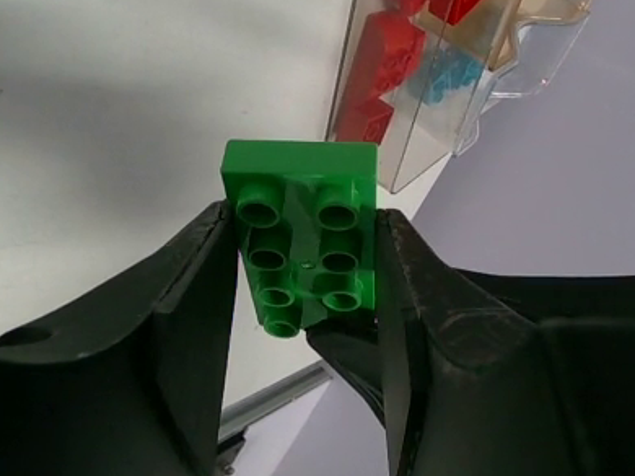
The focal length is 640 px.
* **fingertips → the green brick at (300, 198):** 1.7 cm
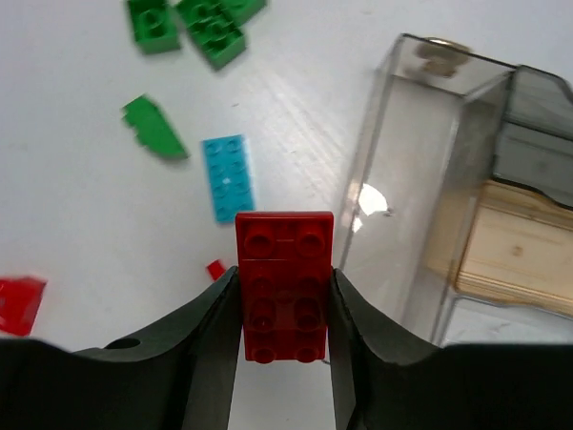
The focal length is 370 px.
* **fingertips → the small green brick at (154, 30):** 22.9 cm
